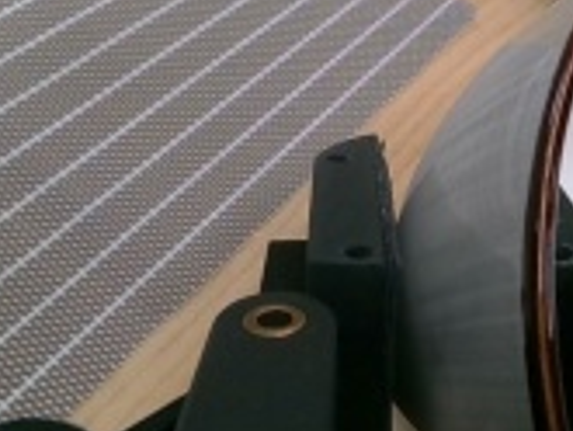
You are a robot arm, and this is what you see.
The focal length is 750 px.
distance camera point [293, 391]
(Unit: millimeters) 64 mm
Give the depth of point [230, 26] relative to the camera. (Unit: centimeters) 26.5 cm
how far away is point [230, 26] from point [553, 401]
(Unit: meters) 0.220 m
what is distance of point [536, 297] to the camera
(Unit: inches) 2.7 in
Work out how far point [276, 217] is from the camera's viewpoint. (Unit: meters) 0.245 m
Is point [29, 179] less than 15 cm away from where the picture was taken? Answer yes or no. no
